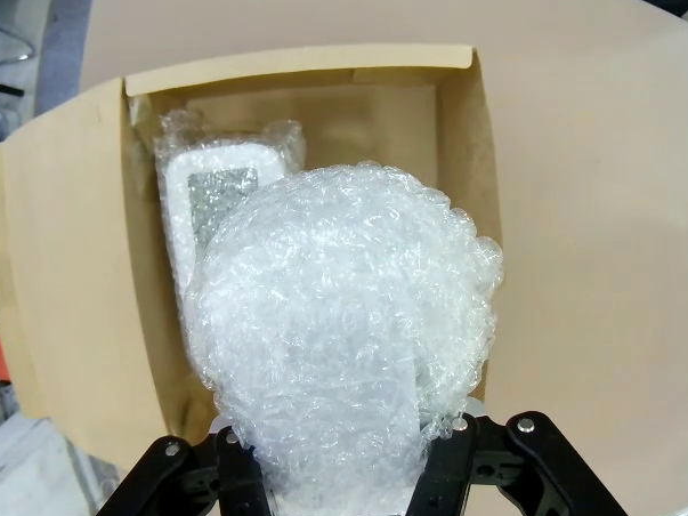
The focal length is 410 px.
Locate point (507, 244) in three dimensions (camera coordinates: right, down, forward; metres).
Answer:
(0.120, -0.010, 0.291)

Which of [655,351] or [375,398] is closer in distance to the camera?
[375,398]

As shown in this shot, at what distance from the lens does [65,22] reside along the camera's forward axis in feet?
3.403

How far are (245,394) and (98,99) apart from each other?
187 millimetres

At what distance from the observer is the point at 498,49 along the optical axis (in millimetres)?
266

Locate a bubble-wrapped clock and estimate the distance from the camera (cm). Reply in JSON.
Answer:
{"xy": [339, 346], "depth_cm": 9.2}

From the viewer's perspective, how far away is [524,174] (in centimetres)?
28.2

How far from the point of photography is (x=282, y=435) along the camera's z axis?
9.4cm

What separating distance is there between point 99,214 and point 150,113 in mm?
61

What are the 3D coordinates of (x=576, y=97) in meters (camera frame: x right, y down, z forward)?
(0.181, -0.125, 0.272)

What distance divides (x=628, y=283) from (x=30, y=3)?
186.9 centimetres

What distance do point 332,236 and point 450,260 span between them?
0.030 metres

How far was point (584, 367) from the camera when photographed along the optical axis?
31.1cm

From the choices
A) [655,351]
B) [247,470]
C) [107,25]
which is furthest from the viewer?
[655,351]

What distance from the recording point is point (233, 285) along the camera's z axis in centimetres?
9.7

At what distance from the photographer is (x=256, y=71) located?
182mm

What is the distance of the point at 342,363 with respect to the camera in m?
0.092
